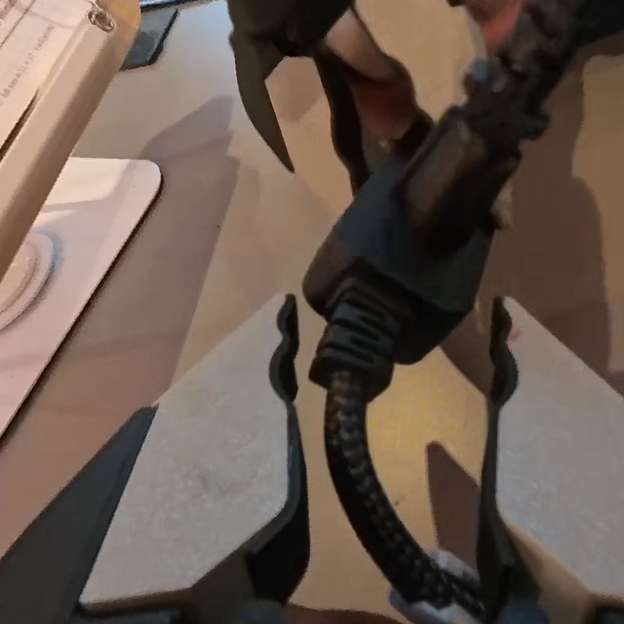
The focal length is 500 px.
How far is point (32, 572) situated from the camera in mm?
70

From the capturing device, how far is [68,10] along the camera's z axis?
303 millimetres

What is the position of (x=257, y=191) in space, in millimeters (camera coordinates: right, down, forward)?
(-26, -70, 320)

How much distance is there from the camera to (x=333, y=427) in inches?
3.84

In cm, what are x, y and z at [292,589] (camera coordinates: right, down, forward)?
(-0.2, 4.3, 7.6)

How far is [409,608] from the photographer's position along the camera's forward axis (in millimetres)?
87

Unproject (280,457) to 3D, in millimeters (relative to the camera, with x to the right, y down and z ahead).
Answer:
(-4, 24, 82)

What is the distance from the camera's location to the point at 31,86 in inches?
10.90

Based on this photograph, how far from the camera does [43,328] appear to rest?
0.341 meters

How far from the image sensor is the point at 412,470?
0.188 meters

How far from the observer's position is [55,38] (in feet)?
0.959

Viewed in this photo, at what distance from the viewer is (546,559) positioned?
0.059 m
